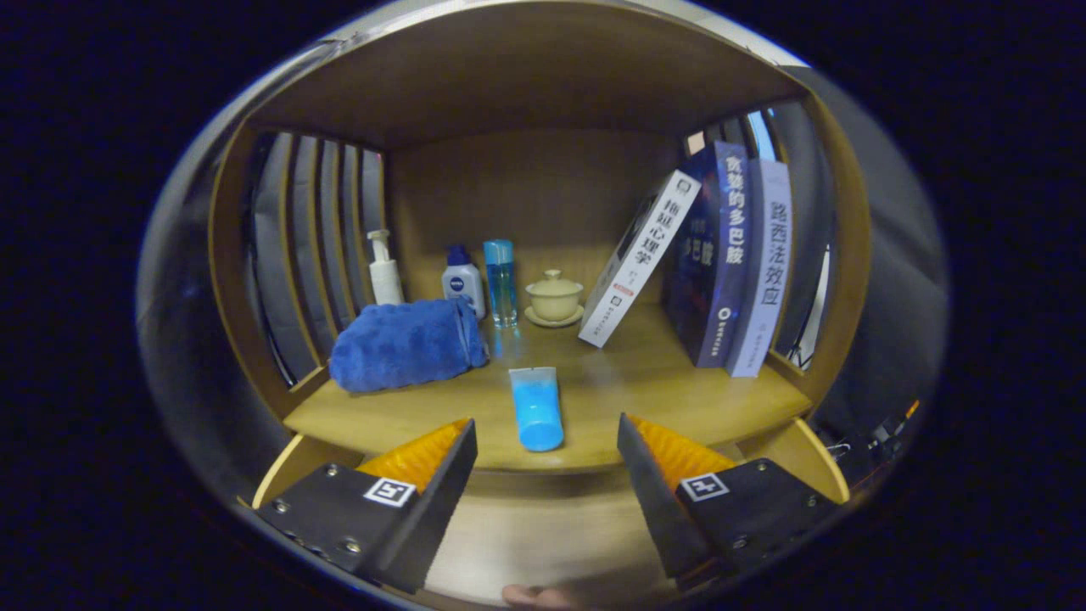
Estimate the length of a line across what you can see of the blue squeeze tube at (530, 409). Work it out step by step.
True span ≈ 3.1 cm
Opposite edges: (515, 412), (559, 405)
Apparent span = √((559 − 515)² + (412 − 405)²) = 45 px
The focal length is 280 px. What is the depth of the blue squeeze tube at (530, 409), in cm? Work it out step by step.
Distance = focal length × true span ÷ apparent span = 280 × 3.1 ÷ 45 = 19.3 cm
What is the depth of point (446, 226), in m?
0.426
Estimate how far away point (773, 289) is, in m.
0.194
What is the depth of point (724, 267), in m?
0.222
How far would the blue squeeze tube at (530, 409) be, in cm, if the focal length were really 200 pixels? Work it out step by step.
Distance = focal length × true span ÷ apparent span = 200 × 3.1 ÷ 45 = 13.8 cm
